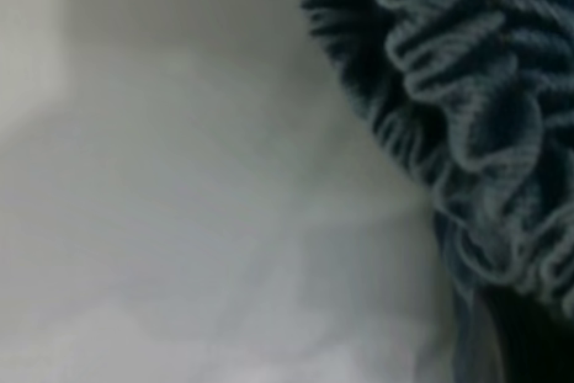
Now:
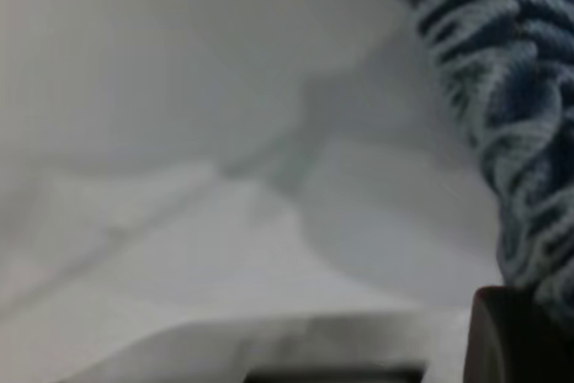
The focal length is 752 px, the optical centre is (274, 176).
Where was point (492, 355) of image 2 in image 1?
on the gripper
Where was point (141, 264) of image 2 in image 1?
out of view
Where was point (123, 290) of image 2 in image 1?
out of view
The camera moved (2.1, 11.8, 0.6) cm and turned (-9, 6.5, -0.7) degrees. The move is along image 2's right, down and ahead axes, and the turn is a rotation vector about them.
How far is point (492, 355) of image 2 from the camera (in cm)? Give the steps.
Same point in image 1: it moves with the camera, so can't triangulate
Depth ≈ 10.9 cm
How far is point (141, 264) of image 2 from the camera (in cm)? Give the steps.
Same point in image 1: out of view, so can't triangulate
Depth ≈ 23.1 cm
